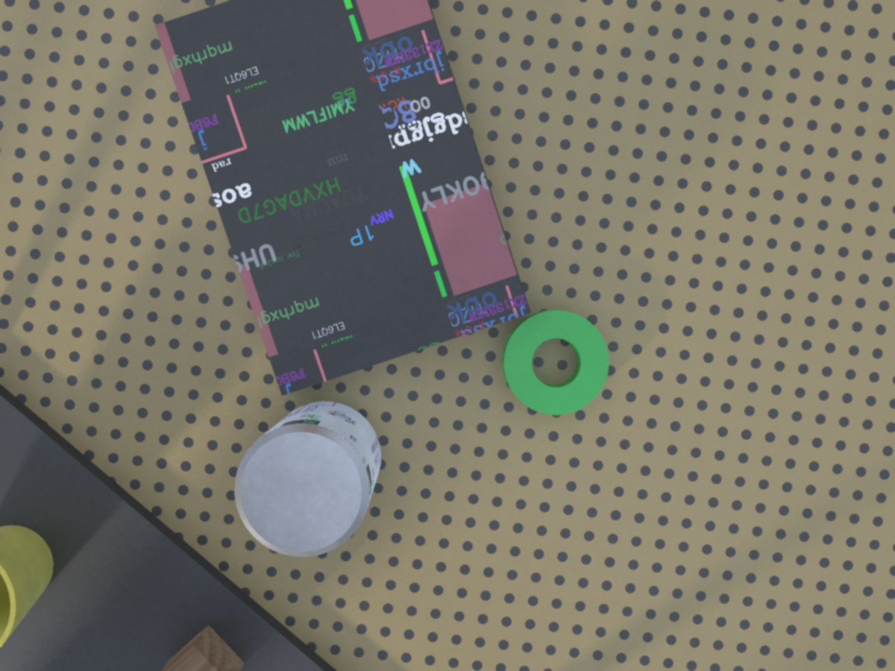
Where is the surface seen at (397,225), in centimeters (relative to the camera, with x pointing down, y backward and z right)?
(-6.9, -54.9, -3.1)

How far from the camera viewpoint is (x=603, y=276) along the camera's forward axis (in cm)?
58.6

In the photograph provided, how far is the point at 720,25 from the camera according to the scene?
0.580 m

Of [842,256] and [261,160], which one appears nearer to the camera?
[261,160]

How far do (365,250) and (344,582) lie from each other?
0.224 m

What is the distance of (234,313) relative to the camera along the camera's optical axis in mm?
584

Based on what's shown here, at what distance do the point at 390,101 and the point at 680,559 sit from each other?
35.8cm

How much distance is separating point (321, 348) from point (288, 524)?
0.120 meters

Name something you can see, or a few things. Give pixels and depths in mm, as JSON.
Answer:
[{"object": "book", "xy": [343, 179], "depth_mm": 548}, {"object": "can", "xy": [309, 479], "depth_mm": 479}]

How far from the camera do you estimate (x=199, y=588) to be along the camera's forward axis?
0.577 m

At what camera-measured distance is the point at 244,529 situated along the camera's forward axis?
1.936 feet

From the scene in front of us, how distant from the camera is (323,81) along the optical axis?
54.5cm

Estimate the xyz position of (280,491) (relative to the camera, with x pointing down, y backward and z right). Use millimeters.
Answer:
(85, -479, -91)

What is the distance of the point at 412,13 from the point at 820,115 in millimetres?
277

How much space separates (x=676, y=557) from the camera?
0.595 metres

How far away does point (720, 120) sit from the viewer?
0.582 metres

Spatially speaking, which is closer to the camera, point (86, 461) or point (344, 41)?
point (344, 41)
